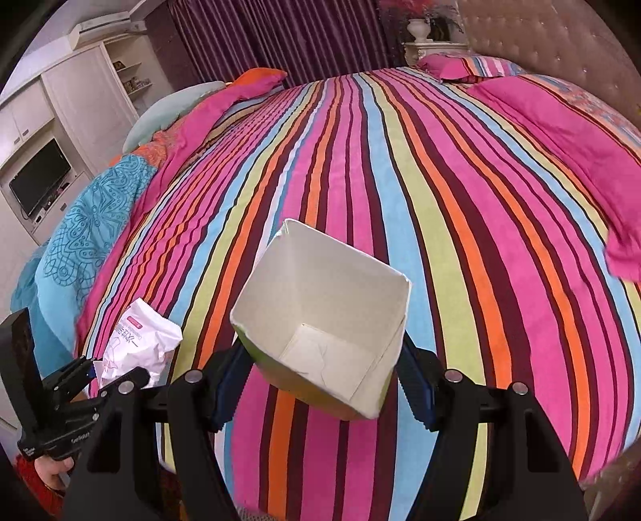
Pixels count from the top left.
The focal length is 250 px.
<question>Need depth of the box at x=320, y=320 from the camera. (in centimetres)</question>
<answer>Somewhere near 13 cm.</answer>
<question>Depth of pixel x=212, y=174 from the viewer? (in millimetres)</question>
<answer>Pixel x=212, y=174 sits about 523 mm away.</answer>
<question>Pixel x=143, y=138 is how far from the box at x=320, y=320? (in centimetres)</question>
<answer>Straight line: 95 cm.</answer>
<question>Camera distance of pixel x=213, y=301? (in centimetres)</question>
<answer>Depth: 27 cm.</answer>
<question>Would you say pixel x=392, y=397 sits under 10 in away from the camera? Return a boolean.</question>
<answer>true</answer>
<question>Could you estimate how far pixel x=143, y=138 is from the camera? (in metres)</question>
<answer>Somewhere near 0.62 m.</answer>
